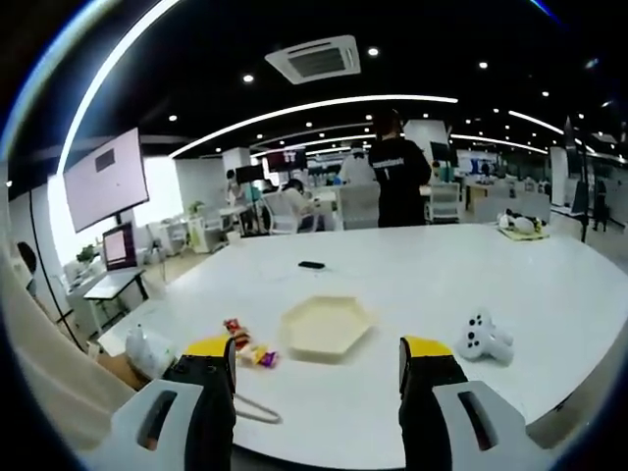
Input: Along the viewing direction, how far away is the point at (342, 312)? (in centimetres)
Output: Depth: 51 cm.
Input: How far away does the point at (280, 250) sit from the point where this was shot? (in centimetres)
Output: The point at (280, 250) sits about 108 cm away.
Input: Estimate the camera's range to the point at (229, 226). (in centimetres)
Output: Roughly 388 cm.
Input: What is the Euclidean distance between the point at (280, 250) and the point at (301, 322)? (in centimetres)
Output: 62 cm
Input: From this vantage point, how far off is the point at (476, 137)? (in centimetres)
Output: The camera is 407 cm from the point at (476, 137).
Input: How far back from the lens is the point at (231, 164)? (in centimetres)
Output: Approximately 550 cm.
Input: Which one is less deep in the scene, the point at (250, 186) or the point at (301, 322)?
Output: The point at (301, 322) is closer to the camera.
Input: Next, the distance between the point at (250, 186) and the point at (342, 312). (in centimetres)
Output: 410 cm or so.
